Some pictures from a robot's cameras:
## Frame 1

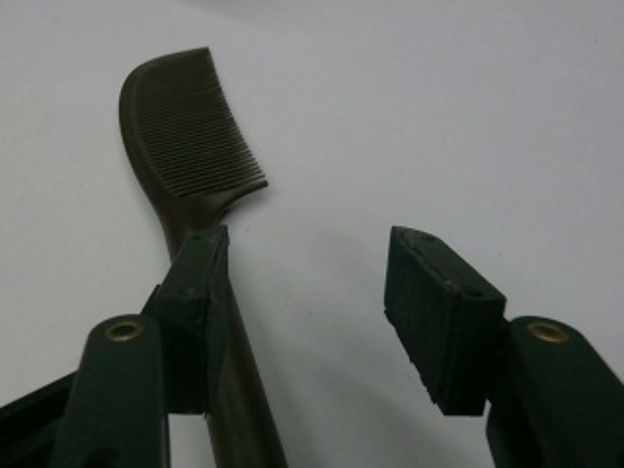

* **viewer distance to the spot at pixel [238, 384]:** 12.4 centimeters.
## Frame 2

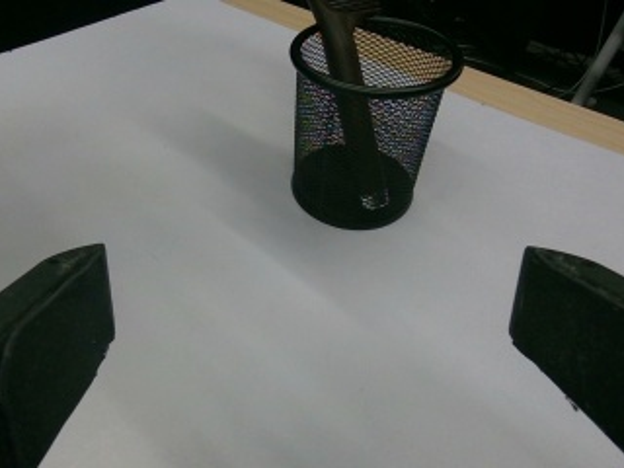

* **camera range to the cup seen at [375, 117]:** 21.7 centimeters.
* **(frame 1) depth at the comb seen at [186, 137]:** 18.8 centimeters.
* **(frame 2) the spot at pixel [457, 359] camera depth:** 22.0 centimeters.
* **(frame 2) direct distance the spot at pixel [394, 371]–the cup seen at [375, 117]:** 12.6 centimeters.
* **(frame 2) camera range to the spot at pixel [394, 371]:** 21.3 centimeters.
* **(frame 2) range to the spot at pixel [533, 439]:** 19.7 centimeters.
